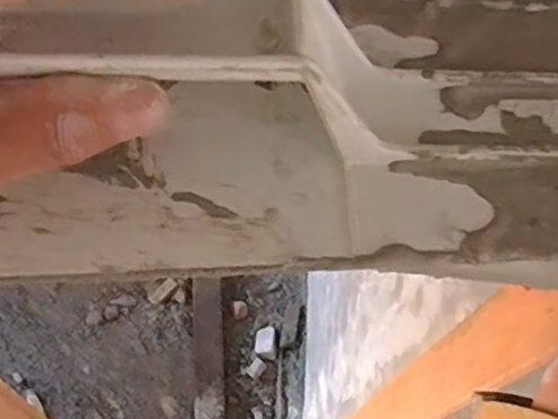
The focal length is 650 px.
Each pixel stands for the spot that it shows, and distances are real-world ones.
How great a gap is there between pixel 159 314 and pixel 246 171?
241.7 cm

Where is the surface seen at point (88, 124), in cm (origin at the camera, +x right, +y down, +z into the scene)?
(-4.9, -2.1, 16.2)

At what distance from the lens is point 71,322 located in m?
2.46

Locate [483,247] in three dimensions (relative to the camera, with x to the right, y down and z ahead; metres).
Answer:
(0.062, 0.013, 0.210)

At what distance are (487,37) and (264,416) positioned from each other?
228.1 centimetres

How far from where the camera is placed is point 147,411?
235.5cm

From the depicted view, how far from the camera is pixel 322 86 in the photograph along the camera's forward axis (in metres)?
0.18

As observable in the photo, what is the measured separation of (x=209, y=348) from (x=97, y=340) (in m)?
0.45

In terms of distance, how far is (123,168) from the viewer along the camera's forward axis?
0.679 ft

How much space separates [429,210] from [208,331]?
2.39 meters

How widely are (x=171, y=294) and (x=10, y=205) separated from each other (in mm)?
2422

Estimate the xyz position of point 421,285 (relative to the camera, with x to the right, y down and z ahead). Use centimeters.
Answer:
(24.6, 13.8, 117.2)

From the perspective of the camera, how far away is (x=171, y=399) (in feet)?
7.85

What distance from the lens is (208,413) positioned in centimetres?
231.3

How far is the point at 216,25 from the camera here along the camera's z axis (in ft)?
0.59

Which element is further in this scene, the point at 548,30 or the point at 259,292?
the point at 259,292

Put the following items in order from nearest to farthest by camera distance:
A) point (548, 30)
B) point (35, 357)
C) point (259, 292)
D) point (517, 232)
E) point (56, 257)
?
point (56, 257) → point (517, 232) → point (548, 30) → point (35, 357) → point (259, 292)

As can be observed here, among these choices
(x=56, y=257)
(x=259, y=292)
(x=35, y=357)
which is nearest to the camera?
(x=56, y=257)

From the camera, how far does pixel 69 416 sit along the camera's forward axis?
2.28 meters

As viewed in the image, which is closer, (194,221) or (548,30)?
(194,221)

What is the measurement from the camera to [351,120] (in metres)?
0.19
